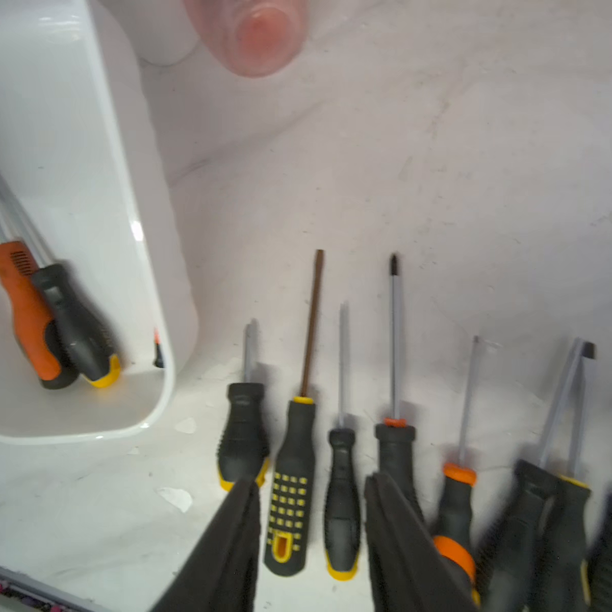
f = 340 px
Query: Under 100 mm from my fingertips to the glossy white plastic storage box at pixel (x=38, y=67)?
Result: No.
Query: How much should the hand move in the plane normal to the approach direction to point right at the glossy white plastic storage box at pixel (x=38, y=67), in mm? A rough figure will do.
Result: 170 to the left, then 115 up
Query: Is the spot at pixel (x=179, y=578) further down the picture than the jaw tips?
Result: Yes.
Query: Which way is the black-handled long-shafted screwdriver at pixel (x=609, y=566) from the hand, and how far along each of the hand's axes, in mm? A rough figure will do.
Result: 154 to the right, then 106 down, then 41 forward
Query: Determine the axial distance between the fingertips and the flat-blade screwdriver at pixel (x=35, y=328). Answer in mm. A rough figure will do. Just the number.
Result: 139
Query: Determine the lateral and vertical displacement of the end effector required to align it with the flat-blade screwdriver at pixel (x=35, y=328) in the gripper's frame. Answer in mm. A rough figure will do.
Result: 191 to the left, then 32 down
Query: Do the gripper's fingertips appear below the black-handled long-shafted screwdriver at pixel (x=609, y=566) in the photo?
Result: No.
